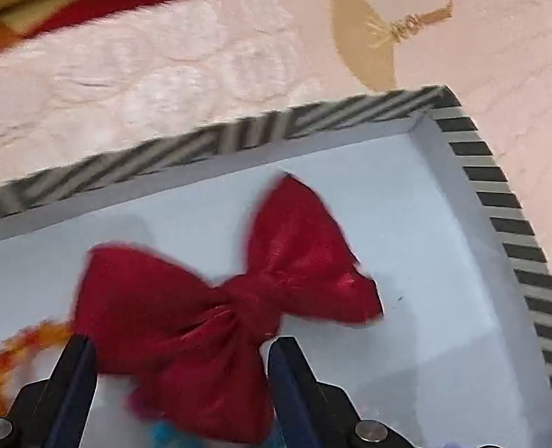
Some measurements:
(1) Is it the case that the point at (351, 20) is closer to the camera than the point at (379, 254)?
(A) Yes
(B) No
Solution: (B) No
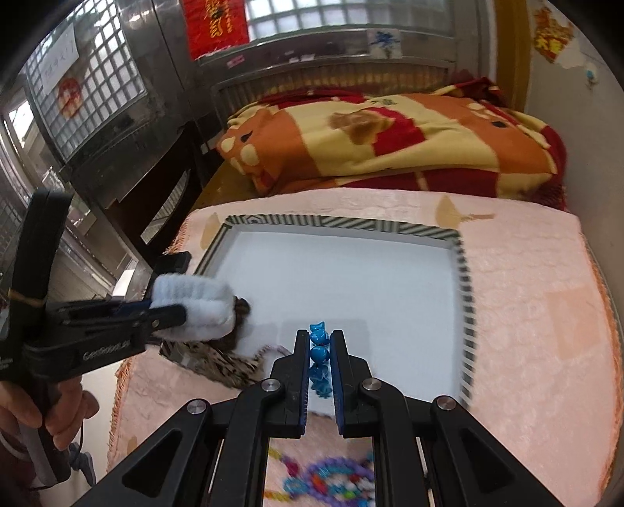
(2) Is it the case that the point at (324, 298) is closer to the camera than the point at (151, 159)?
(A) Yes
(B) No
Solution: (A) Yes
